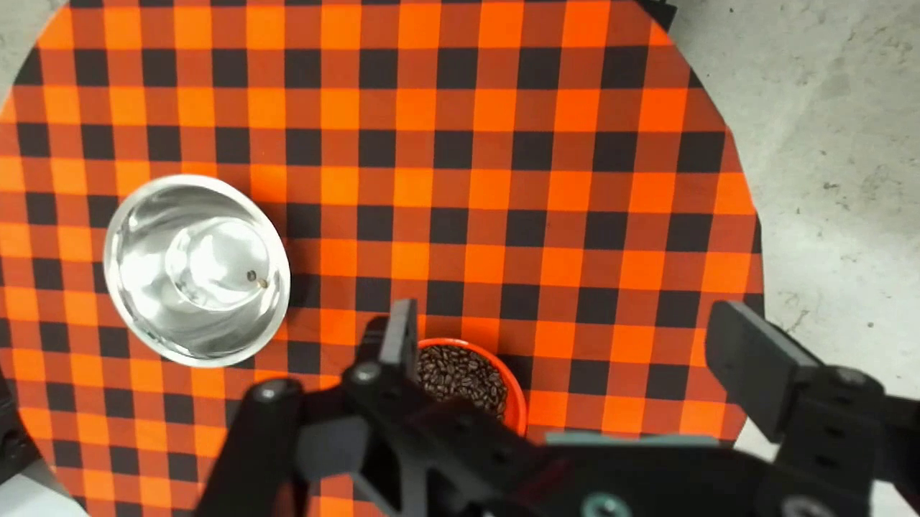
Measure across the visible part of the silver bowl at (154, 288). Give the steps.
Real size ≈ 20.1 cm
Edge pixels: (131, 194), (261, 348)
Apparent size = √((261 − 131)² + (348 − 194)²) = 202 px
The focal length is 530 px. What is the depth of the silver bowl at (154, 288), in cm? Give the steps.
Depth = focal length × real size ÷ apparent size = 530 × 20.1 ÷ 202 = 52.7 cm
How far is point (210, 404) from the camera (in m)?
0.65
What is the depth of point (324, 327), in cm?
60.5
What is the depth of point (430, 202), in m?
0.56
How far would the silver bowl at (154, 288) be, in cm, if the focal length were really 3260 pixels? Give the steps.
Depth = focal length × real size ÷ apparent size = 3260 × 20.1 ÷ 202 = 324.4 cm
